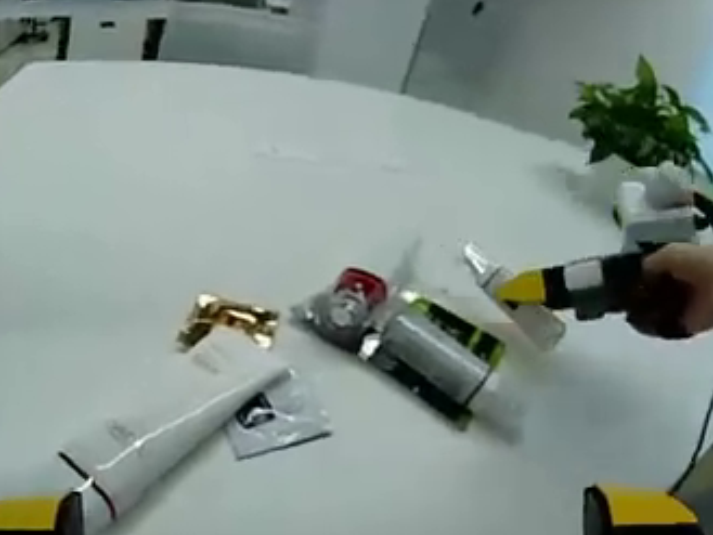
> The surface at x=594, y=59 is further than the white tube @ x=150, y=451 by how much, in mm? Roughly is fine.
2009 mm.
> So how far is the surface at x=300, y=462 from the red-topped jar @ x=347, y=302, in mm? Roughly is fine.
125 mm.
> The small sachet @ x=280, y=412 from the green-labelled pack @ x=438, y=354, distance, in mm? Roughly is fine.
119 mm.
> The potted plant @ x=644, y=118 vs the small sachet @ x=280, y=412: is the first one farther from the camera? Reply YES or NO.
YES.
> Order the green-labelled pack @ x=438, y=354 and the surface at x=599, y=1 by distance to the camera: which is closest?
The green-labelled pack @ x=438, y=354.
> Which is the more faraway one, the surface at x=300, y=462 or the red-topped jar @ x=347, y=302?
The red-topped jar @ x=347, y=302.
